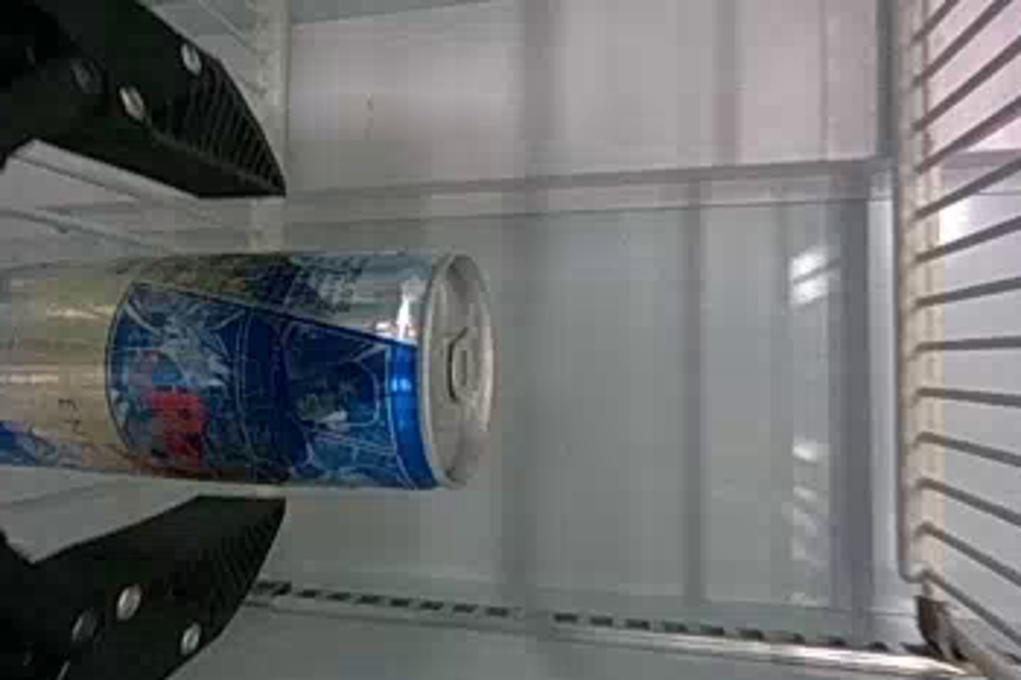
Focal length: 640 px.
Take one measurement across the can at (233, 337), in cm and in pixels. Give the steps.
Physical span ≈ 4.8 cm
Edges: (233, 255), (233, 480)
Span in the image = 480 − 255 = 225 px
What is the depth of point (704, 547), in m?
0.275
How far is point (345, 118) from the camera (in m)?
0.304
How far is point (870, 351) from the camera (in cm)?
26.4
